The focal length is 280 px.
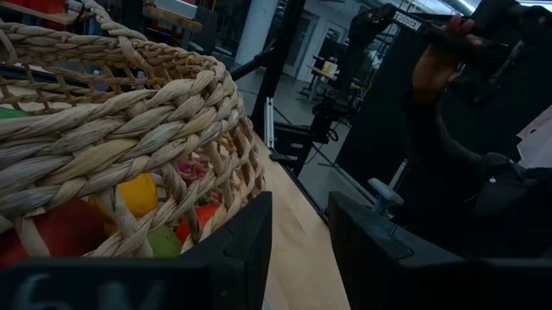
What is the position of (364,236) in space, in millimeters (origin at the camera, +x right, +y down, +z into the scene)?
(22, 21, 73)

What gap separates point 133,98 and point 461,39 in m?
0.512

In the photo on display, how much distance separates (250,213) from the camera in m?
0.083

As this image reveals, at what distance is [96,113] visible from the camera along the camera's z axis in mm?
84

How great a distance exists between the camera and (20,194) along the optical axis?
75 millimetres

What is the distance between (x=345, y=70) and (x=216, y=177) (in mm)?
719

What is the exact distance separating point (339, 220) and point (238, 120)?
77 mm

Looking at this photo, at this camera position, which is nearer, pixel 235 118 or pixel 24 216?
pixel 24 216

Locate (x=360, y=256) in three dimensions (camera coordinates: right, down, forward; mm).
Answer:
(22, 27, 77)

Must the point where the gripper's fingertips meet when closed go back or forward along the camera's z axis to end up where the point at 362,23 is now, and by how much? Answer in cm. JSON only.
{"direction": "forward", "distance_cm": 57.9}

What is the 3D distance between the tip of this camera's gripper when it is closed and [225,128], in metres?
0.050

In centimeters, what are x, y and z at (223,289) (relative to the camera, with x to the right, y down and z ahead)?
(-0.8, 1.9, 4.0)

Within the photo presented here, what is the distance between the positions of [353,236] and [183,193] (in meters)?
0.066

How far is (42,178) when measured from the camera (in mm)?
81

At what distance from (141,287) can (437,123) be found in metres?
0.656

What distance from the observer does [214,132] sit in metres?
0.119

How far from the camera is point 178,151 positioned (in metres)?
0.104

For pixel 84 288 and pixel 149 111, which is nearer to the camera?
pixel 84 288

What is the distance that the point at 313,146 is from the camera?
96.4 centimetres

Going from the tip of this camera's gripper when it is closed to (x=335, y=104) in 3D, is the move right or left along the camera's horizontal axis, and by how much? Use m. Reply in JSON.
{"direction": "right", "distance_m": 0.155}

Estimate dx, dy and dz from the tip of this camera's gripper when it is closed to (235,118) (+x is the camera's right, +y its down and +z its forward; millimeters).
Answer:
(-30, -38, 24)

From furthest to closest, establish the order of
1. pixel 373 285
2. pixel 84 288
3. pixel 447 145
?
pixel 447 145 → pixel 373 285 → pixel 84 288

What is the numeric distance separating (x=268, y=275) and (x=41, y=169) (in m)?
0.315

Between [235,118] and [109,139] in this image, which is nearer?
[109,139]

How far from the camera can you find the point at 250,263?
0.199 ft

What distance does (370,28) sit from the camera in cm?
68.2

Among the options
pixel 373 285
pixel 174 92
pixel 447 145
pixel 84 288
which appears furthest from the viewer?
pixel 447 145
